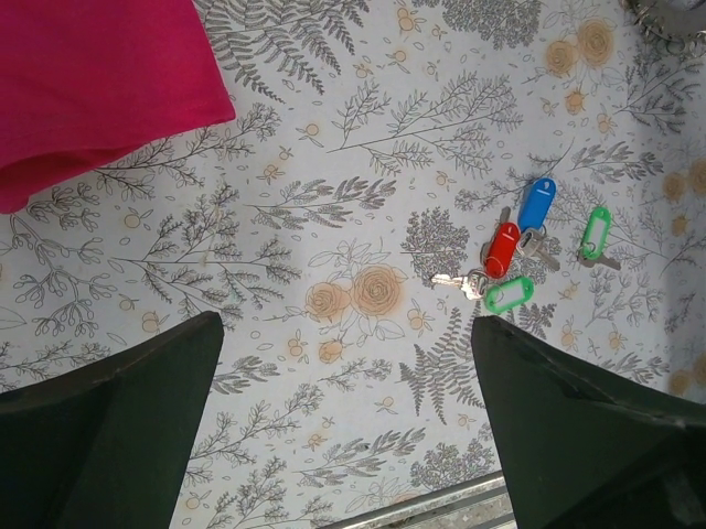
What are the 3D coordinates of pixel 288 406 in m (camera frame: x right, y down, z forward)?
(-0.050, 0.101, 0.318)

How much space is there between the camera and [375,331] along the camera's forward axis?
1.093 ft

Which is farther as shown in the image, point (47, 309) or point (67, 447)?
point (47, 309)

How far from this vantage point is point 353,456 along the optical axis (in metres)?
0.339

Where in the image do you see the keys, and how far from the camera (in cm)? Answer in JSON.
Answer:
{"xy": [503, 249], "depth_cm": 35.3}

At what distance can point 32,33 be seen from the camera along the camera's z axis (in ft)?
0.743

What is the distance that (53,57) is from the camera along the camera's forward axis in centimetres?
22.9

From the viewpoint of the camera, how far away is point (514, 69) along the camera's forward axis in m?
0.347

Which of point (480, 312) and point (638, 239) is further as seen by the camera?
point (638, 239)

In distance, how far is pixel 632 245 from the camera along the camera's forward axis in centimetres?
40.4

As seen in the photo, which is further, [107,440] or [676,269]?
[676,269]

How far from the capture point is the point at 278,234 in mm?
303

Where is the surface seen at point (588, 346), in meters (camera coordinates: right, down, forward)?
(0.219, 0.072, 0.401)

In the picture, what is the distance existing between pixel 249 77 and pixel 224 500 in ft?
0.986

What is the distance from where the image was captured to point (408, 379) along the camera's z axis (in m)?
0.346

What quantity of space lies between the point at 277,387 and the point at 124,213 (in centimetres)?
15.8

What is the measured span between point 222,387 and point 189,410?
0.193 meters

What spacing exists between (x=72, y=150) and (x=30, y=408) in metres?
0.221
